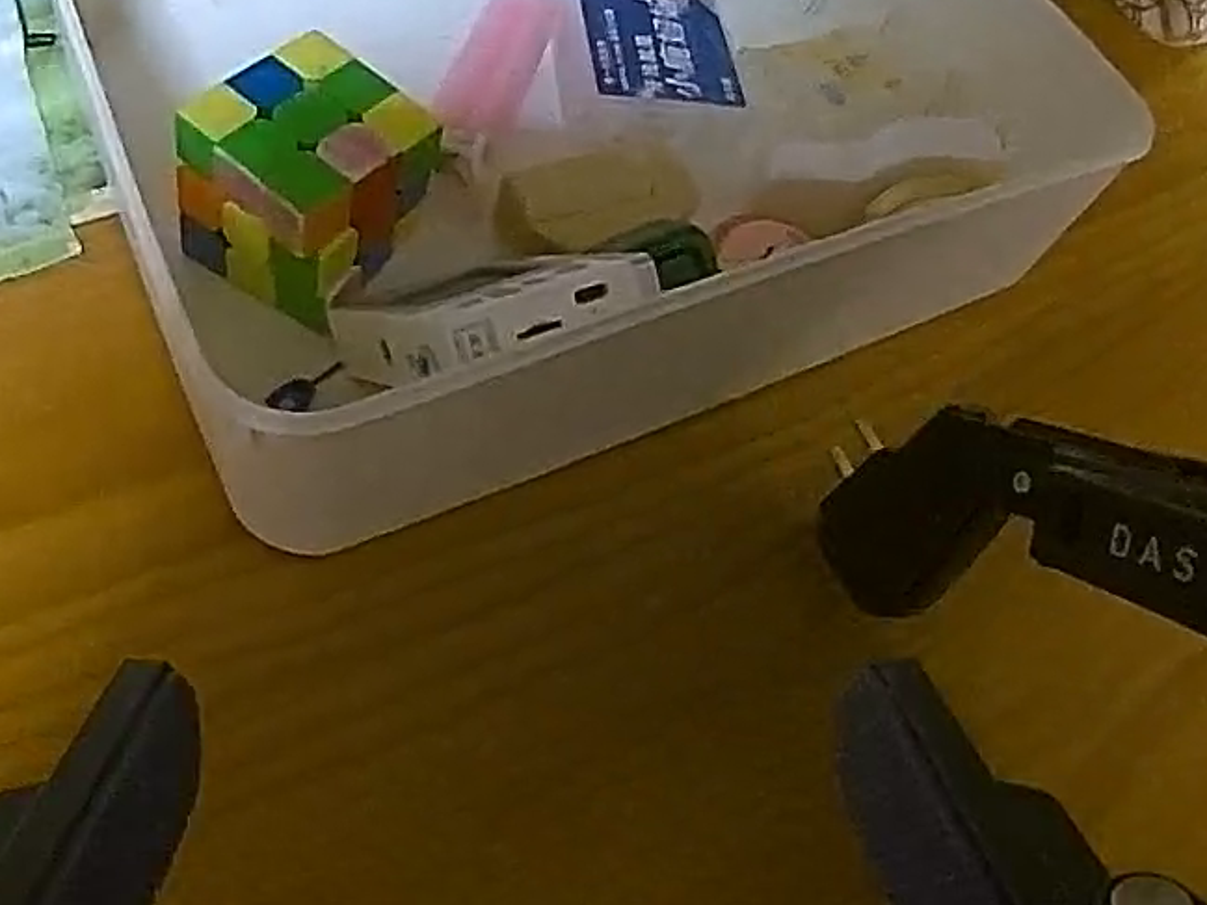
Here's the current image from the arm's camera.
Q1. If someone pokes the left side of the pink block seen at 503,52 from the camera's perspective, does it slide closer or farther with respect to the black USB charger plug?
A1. closer

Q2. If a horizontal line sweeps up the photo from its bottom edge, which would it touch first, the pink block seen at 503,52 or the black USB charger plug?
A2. the black USB charger plug

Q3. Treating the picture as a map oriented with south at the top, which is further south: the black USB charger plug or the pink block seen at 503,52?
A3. the pink block

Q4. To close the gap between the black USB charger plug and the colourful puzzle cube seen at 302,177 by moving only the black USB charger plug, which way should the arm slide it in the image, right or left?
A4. left

